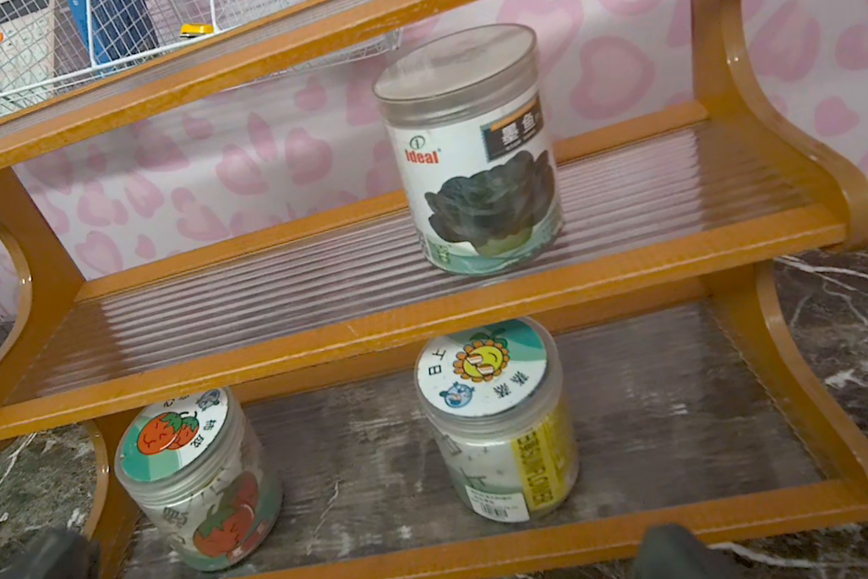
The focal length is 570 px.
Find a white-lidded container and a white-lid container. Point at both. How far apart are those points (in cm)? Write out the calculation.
White-lidded container: pixel (489, 382), depth: about 32.1 cm
White-lid container: pixel (461, 104), depth: about 26.2 cm
Difference in the image plane: about 13.6 cm
Depth difference = 32.1 - 26.2 = 5.9 cm
Total distance = sqrt(difference in the image plane^2 + depth difference^2) = sqrt(13.6^2 + 5.9^2) = 14.8 cm
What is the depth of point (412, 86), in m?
0.28
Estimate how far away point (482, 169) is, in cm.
27.7
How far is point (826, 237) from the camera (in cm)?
25.3
